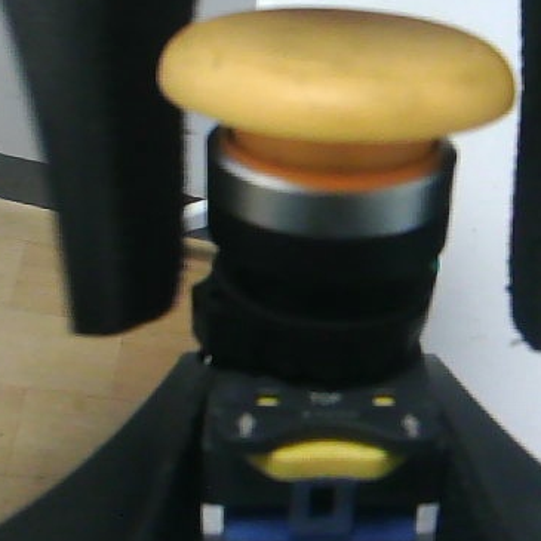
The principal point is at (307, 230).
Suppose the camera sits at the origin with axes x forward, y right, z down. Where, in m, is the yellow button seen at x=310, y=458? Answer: 0.085, 0.000, 0.026
